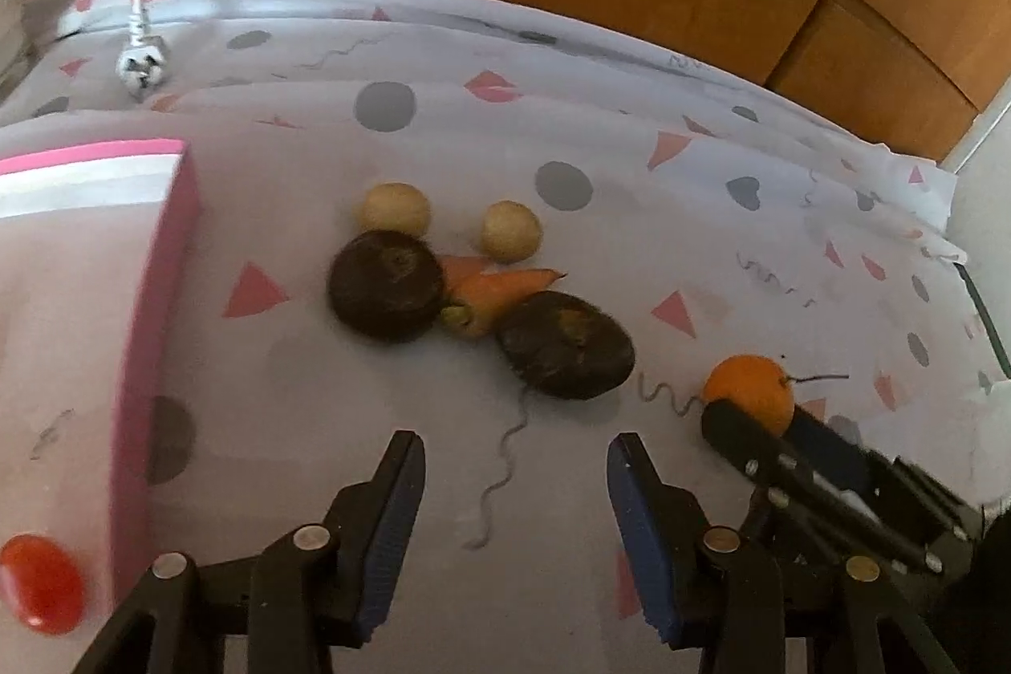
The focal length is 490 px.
Input: Which of the carrot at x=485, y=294 or the orange fruit at x=752, y=382 would come nearer the other if slid leftward in the camera's view?
(A) the orange fruit
(B) the carrot
Output: A
Input: Drawing a vertical line through the carrot, how many of the orange fruit at x=752, y=382 and the carrot lie strictly to its left in the picture: none or one?
(A) none
(B) one
Output: A
